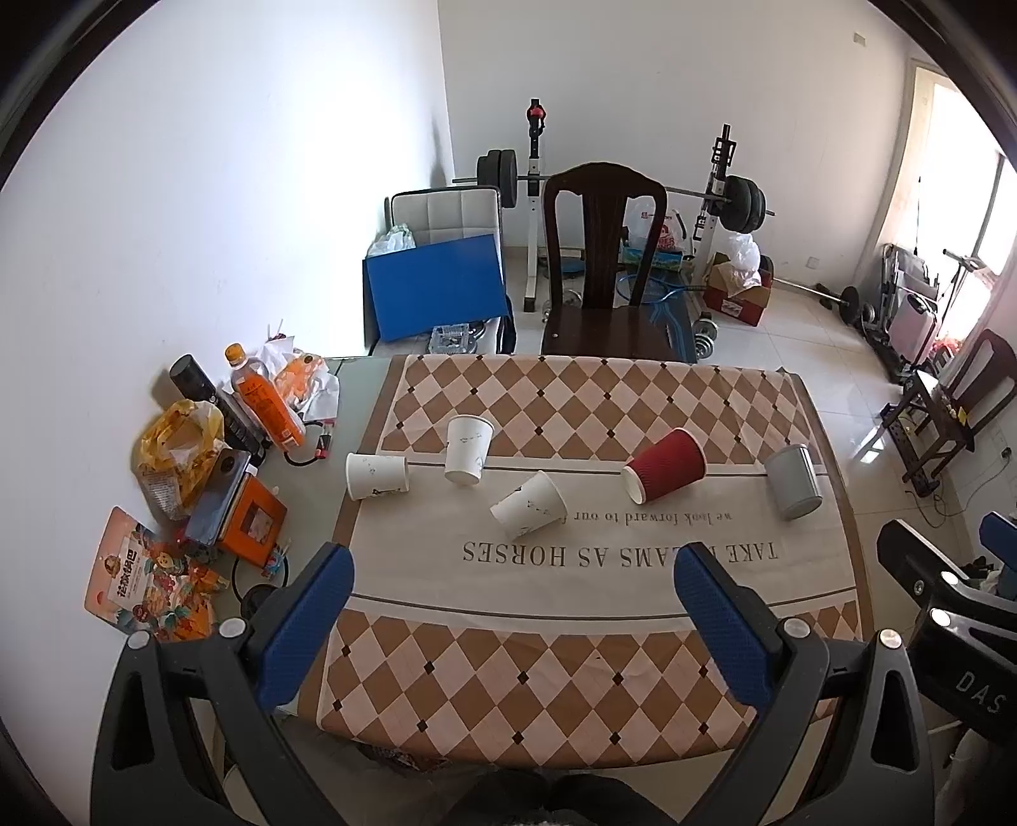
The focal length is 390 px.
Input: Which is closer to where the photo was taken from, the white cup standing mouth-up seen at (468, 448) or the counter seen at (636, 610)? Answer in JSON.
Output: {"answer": "counter"}
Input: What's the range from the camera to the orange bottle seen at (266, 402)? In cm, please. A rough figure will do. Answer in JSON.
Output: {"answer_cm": 54}
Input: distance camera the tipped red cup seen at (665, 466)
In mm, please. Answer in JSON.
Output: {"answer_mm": 524}
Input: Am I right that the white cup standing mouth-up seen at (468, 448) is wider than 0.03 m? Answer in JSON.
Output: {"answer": true}
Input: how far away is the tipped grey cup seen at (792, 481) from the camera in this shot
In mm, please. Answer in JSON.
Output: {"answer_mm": 498}
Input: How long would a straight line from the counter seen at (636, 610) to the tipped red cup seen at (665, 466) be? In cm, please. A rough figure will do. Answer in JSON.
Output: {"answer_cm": 21}
